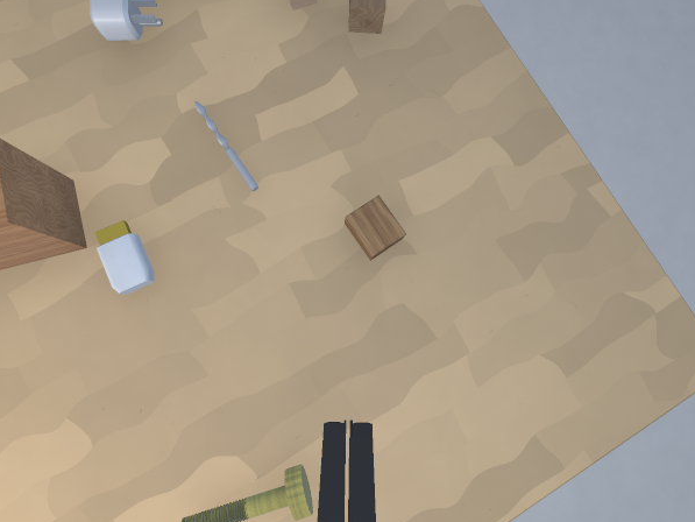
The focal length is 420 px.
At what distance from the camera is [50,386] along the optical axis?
27.2 cm

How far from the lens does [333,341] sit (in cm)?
28.3

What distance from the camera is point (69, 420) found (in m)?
0.269

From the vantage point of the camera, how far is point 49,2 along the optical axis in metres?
0.315

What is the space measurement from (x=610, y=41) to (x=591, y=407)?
146.7 cm

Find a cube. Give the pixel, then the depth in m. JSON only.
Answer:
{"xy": [367, 8], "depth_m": 0.296}

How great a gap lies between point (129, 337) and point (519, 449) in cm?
27.1

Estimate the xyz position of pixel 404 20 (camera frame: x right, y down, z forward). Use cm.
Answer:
(4.4, -18.6, 32.4)

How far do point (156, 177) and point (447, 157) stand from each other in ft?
0.689

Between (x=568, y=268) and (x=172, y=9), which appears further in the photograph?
(x=172, y=9)

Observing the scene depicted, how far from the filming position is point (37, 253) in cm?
27.1

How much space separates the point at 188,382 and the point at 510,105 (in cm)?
30.6

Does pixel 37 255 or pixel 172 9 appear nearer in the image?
pixel 37 255

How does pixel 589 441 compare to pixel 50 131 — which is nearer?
pixel 589 441

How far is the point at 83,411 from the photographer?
270 mm

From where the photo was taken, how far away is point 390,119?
0.310m

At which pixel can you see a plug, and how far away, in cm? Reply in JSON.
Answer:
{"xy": [123, 258], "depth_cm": 27.3}

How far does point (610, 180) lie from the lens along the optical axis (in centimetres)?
124.3

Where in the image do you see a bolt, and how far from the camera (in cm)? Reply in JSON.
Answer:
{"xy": [255, 506], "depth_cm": 24.6}

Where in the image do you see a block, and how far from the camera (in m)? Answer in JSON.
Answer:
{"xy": [374, 227], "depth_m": 0.276}

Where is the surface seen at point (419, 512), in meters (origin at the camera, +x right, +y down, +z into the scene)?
(0.047, 0.163, 0.268)
